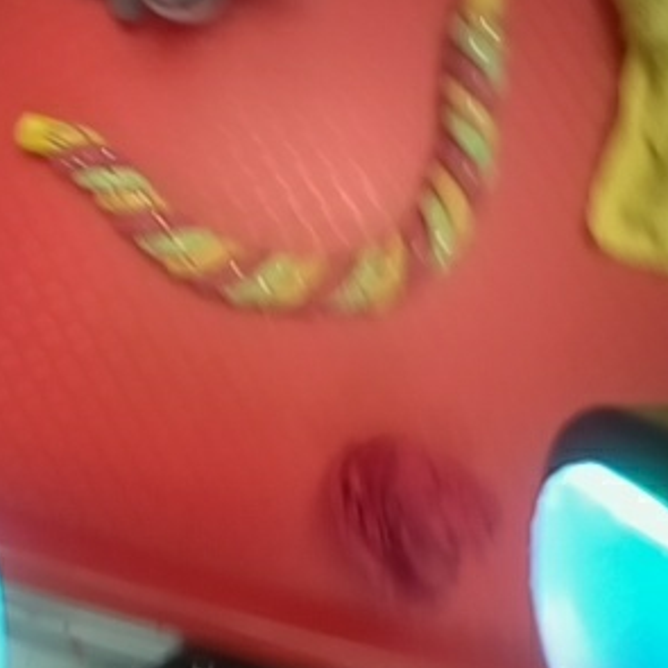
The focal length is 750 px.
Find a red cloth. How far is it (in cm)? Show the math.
Pixel: (410, 510)
Edges: (340, 458), (463, 557)
Apparent size = √((463 - 340)² + (557 - 458)²) = 158 px
True size ≈ 4.8 cm
Depth = focal length × true size / apparent size = 750 × 4.8 / 158 = 22.8 cm
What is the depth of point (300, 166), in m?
0.247
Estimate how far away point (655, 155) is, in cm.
24.1
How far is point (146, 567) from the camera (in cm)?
23.8
